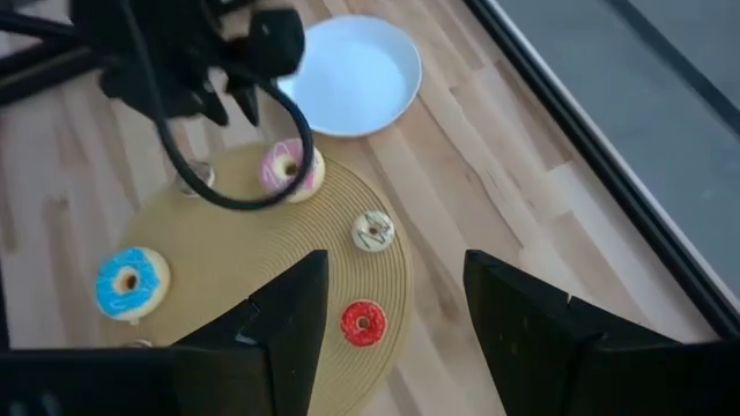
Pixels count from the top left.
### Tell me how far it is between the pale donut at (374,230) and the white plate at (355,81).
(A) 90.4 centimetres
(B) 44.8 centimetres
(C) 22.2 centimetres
(C) 22.2 centimetres

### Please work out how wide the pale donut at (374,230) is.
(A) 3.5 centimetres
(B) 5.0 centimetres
(B) 5.0 centimetres

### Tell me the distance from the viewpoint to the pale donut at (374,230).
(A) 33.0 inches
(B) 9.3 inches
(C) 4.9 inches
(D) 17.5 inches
(D) 17.5 inches

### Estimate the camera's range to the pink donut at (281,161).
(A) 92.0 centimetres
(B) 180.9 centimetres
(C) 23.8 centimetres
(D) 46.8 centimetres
(D) 46.8 centimetres

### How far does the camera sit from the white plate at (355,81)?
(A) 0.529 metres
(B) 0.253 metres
(A) 0.529 metres

